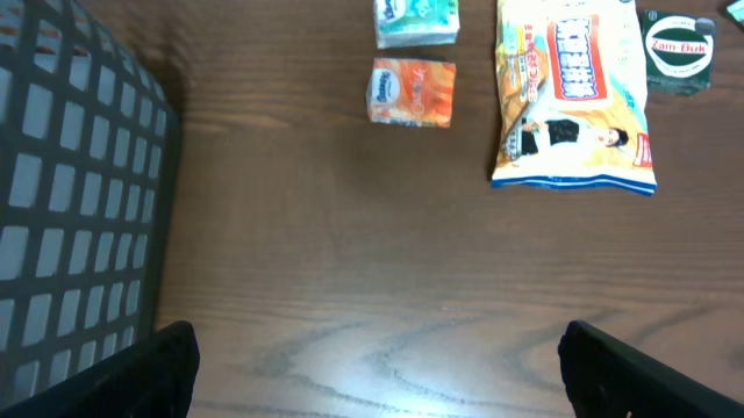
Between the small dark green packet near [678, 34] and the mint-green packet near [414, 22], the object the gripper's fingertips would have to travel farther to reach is the small dark green packet.
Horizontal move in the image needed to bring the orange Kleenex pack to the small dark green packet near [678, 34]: right.
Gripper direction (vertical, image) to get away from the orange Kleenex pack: down.
